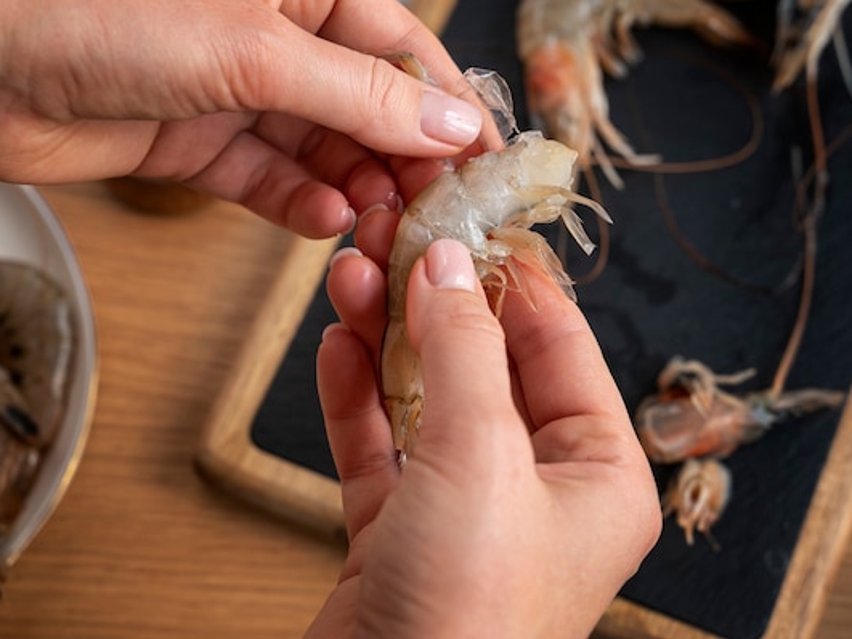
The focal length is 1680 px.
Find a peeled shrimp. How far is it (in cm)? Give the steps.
Location: (488, 238)
Endpoints: (385, 405), (549, 142)
Size in pixels = sqrt((549 - 385)^2 + (405 - 142)^2) = 310 px
Real size ≈ 8.0 cm
Depth = focal length * real size / size in pixels = 1680 * 8.0 / 310 = 43.4 cm
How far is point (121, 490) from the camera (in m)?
0.506
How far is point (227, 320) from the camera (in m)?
0.534
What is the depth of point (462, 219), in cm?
43.3
